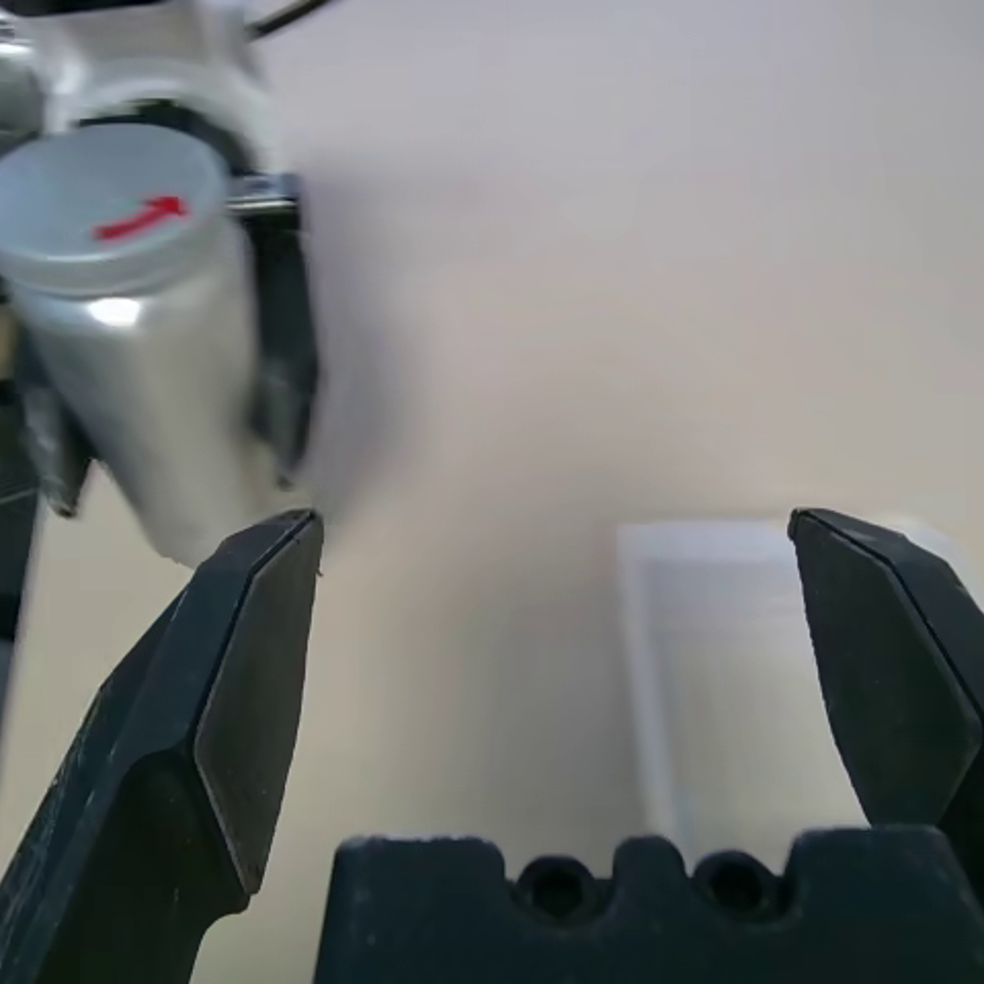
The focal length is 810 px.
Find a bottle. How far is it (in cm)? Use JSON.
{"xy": [111, 240], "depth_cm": 16.3}
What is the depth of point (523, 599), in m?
0.299
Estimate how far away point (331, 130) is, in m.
0.527
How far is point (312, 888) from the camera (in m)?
0.238
